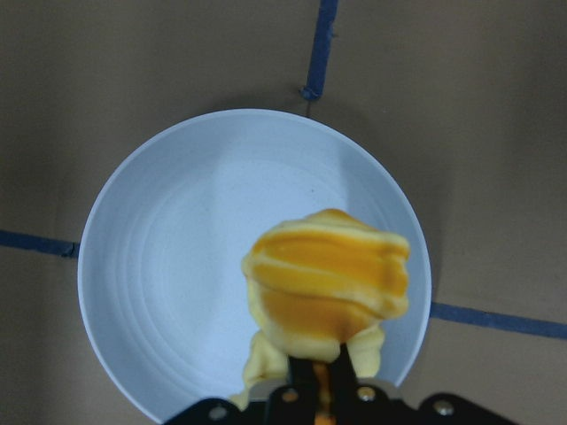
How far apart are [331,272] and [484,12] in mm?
191

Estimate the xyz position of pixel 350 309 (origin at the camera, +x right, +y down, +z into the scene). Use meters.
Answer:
(0.022, 0.033, 0.139)

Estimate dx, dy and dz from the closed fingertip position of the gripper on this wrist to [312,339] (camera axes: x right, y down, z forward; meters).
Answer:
(-0.003, -0.016, -0.025)

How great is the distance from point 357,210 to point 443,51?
10.4cm

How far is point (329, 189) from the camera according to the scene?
0.804ft

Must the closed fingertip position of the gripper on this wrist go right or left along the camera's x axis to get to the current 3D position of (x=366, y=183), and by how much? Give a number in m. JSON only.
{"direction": "right", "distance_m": 0.034}

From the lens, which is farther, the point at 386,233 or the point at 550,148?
the point at 550,148

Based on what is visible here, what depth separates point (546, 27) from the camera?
23.3 cm

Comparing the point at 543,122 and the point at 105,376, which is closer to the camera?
the point at 543,122

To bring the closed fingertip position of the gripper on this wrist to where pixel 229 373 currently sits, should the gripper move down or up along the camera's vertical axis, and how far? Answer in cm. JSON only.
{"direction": "down", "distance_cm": 4.6}

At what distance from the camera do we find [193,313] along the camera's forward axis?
26.2 centimetres

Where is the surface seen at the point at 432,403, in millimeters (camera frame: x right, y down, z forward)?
(38, 50, 107)

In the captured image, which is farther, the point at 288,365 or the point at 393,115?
the point at 393,115

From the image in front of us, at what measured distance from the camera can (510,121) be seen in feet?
0.789

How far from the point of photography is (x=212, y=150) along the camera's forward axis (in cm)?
24.1

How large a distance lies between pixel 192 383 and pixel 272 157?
0.500 ft

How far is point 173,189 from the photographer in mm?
249

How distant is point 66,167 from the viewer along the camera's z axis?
0.849ft

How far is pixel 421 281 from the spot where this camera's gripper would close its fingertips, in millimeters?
96

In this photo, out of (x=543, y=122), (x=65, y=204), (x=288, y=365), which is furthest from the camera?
(x=65, y=204)

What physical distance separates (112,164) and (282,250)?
0.525 ft

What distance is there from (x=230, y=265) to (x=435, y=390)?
15.3cm

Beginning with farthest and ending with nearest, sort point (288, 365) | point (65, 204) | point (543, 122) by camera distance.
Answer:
point (65, 204) → point (543, 122) → point (288, 365)

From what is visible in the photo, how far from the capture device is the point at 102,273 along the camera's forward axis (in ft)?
0.808

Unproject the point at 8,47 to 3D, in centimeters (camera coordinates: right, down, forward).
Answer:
(-17.0, -10.2, 25.1)

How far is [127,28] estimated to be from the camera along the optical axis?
0.808 ft

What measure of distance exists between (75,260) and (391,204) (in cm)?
20.1
